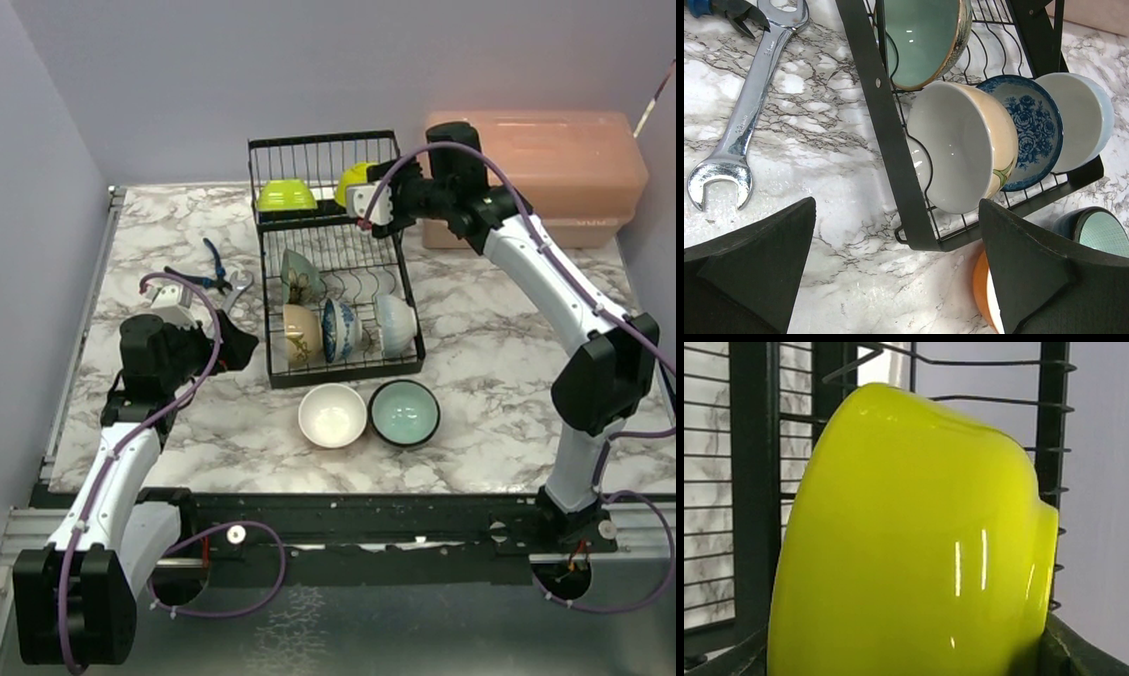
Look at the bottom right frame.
(1) Let me know the depth of the spot at 1073,470. A rough figure will do.
Solution: 44 cm
(2) What depth would a depth sensor at the camera report for the yellow-green bowl seen at 913,593? A rough figure will do.
Solution: 10 cm
(3) From where this photo was taken, how far away is the spot at 870,491? A rough figure will do.
Solution: 10 cm
(4) which is deeper the spot at 704,390 or the spot at 922,344
Solution: the spot at 922,344
(5) I need the actual distance from the spot at 870,491 to the yellow-green bowl seen at 913,593, not the on-screen one. A rough figure will do.
Solution: 2 cm
(6) How far is the spot at 864,400 from me, looking through this camera? A rough figure will do.
Solution: 12 cm
